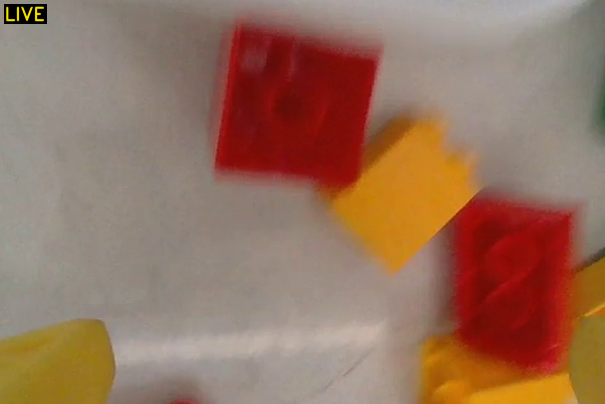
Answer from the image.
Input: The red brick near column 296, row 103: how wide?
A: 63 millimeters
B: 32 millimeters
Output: B: 32 millimeters
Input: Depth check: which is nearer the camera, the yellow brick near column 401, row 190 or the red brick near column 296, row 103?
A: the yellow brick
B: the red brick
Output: B: the red brick
